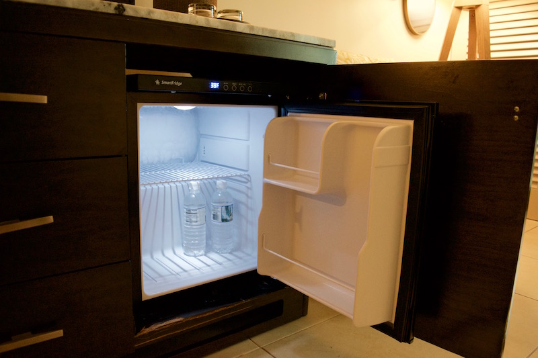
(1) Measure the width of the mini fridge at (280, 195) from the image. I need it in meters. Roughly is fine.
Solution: Around 0.5 m
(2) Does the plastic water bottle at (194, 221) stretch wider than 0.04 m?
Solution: Yes
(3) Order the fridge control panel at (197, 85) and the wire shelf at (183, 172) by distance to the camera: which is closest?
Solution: The fridge control panel
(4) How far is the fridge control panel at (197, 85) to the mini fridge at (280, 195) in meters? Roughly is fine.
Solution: Around 0.4 m
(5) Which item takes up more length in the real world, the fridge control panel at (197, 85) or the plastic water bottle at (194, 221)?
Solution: The fridge control panel
